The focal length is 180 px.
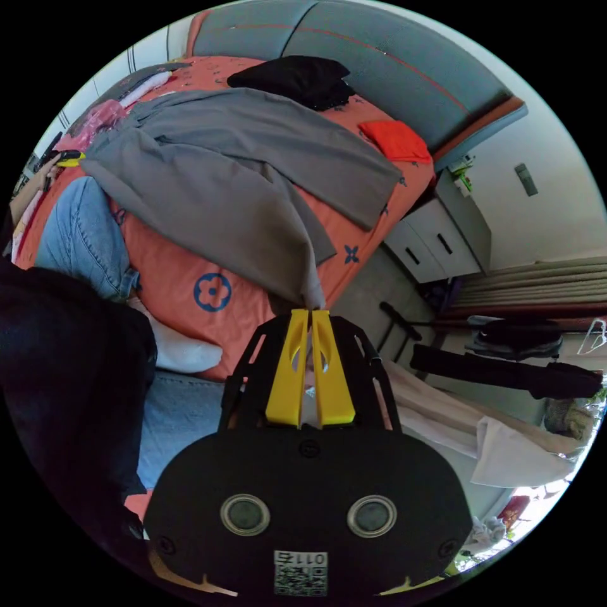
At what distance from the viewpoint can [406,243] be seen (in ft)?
3.09

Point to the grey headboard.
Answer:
(392,57)

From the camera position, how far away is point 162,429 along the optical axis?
0.20 meters

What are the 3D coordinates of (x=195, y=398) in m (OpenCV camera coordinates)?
(-0.208, 0.169, 0.282)

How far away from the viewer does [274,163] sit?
340 mm

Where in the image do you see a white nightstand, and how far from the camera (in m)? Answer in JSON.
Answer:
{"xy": [436, 234], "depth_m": 0.732}

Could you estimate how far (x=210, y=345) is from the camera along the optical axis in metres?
0.31

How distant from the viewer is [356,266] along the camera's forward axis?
39.8cm

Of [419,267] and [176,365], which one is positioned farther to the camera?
[419,267]

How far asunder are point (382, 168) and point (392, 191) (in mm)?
83

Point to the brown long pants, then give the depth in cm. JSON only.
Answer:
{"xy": [240, 164], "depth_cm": 32.2}

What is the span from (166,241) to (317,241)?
1.055 feet

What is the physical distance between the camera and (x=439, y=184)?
0.56 metres

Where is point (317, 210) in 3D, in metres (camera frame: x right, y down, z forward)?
(0.029, -0.221, 0.364)

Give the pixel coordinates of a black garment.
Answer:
(291,76)

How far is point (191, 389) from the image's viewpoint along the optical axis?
0.29 m

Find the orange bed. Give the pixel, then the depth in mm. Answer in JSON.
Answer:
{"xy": [215, 297], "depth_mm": 317}

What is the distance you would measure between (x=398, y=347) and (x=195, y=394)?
124.1 cm

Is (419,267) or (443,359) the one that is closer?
(443,359)

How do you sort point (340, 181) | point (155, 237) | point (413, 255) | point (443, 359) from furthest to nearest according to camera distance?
point (413, 255) → point (443, 359) → point (340, 181) → point (155, 237)

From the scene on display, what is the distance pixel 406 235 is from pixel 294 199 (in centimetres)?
84.7

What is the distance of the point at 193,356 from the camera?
11.26 inches
